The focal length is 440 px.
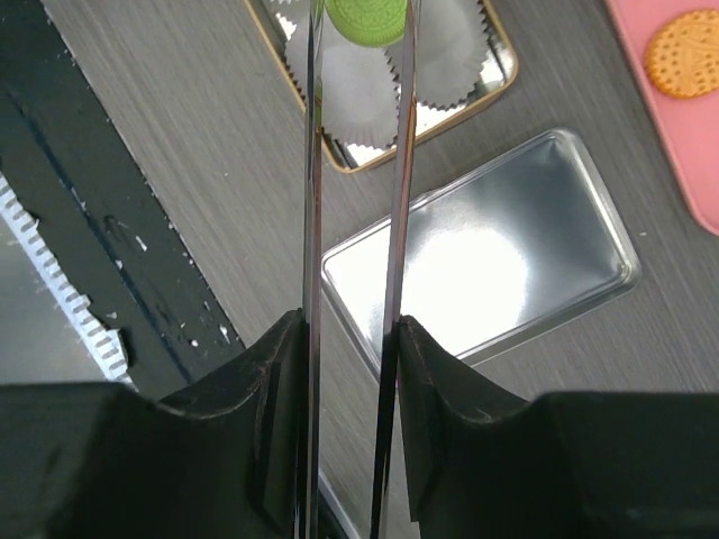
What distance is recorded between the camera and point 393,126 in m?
0.275

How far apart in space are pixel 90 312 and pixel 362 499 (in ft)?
0.892

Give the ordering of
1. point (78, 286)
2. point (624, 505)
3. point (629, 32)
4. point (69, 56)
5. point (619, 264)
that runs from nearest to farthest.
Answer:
point (624, 505)
point (629, 32)
point (619, 264)
point (69, 56)
point (78, 286)

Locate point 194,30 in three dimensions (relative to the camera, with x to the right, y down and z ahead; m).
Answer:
(-0.114, -0.164, 0.299)

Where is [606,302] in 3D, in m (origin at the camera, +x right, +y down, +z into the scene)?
(0.166, 0.023, 0.297)

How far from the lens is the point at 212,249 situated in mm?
333

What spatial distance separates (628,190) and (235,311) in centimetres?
28.9

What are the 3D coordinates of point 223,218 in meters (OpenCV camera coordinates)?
(-0.103, -0.038, 0.326)

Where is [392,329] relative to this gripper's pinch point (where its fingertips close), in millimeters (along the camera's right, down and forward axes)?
(12, -1, -25)

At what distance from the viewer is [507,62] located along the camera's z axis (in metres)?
0.273

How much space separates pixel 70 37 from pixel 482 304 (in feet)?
1.155

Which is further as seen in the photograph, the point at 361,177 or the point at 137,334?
the point at 137,334

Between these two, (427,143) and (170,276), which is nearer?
(427,143)

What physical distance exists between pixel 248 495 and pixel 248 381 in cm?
3.3

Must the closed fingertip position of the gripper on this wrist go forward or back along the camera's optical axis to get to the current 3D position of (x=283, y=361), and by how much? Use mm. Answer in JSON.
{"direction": "back", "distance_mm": 52}

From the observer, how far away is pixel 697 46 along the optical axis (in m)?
0.247

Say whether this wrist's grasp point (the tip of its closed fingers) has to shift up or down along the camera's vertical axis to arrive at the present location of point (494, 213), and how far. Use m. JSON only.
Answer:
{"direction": "up", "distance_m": 0.055}

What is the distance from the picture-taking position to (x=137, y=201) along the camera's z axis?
1.092 feet

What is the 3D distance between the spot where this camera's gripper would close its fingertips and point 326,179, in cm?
17.9

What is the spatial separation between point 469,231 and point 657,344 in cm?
15.0

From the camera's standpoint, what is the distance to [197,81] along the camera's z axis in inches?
12.07

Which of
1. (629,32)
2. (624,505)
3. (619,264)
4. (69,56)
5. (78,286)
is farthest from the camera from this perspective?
(78,286)

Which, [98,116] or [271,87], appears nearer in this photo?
[271,87]

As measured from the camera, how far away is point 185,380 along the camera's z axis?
0.360m

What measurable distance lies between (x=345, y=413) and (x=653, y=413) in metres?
0.332

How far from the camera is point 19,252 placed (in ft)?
1.170

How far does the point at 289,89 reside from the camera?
0.298 metres
